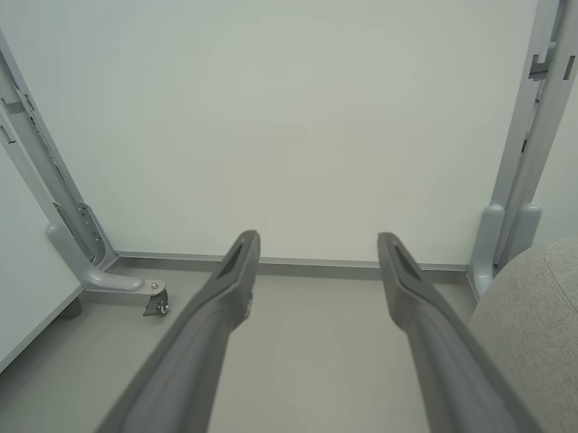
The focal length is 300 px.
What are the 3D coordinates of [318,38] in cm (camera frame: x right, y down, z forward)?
(4.7, -29.0, 47.3)

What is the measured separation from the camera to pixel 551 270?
28.7 centimetres

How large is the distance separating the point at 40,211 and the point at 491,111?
0.90 meters

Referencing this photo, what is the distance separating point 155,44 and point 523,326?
682 millimetres

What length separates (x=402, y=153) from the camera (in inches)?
21.38

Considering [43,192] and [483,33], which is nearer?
[483,33]

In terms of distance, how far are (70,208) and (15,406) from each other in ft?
1.43

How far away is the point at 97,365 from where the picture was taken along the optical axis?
25.40 inches

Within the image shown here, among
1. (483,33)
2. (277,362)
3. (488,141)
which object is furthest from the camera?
(277,362)

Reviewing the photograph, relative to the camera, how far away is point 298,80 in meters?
0.52

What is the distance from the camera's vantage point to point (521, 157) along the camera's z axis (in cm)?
50.5

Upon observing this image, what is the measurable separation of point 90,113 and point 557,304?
832mm

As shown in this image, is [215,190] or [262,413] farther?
[215,190]

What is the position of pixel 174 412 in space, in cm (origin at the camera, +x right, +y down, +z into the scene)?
(-2.1, 3.7, 5.6)

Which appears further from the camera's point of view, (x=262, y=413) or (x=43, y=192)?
(x=43, y=192)

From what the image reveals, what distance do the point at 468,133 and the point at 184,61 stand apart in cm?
52.2

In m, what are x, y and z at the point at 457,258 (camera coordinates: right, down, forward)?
(0.376, 0.094, 0.633)

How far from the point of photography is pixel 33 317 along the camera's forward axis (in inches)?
24.95

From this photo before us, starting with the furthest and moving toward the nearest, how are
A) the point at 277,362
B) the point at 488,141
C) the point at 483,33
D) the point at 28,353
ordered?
1. the point at 28,353
2. the point at 277,362
3. the point at 488,141
4. the point at 483,33

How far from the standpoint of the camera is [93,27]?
1.764 ft

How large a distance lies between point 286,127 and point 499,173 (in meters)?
0.41

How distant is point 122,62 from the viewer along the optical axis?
563mm

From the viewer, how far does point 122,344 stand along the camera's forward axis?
0.68m
